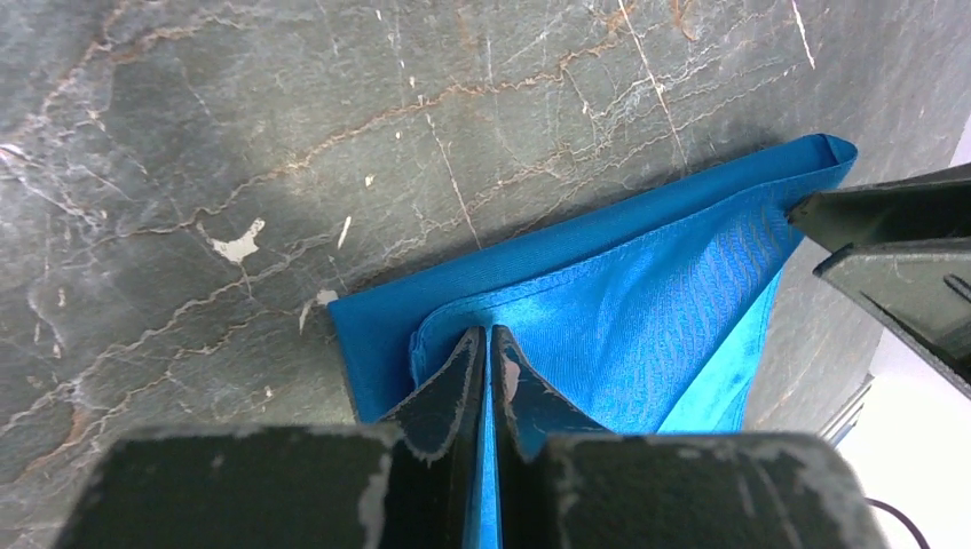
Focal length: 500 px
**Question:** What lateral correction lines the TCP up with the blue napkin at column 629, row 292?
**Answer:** For the blue napkin: 2.2 inches to the right.

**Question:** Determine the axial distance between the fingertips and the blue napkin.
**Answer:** Roughly 1.4 inches ahead of the tips.

